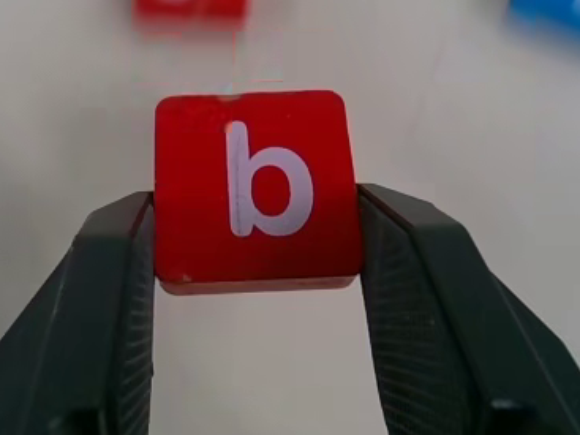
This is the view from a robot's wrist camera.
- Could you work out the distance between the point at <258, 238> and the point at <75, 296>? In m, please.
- 0.035 meters
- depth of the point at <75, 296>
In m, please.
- 0.068 meters
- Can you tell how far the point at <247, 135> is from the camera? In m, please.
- 0.102 meters
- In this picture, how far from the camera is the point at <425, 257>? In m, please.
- 0.075 meters
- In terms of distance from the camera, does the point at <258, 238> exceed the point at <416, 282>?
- Yep
